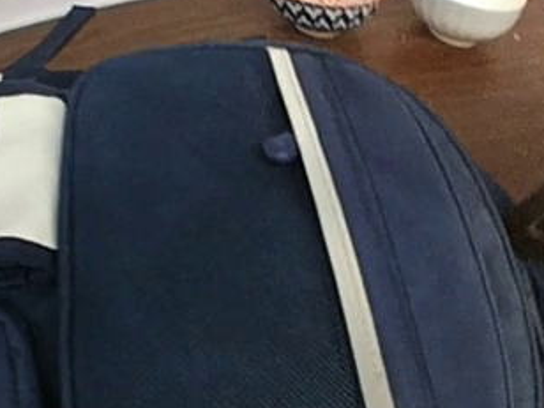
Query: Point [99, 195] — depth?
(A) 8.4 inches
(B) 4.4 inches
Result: A
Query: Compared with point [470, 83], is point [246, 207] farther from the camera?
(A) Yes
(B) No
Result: B
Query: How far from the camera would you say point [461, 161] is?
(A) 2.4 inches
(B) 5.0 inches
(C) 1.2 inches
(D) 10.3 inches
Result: D
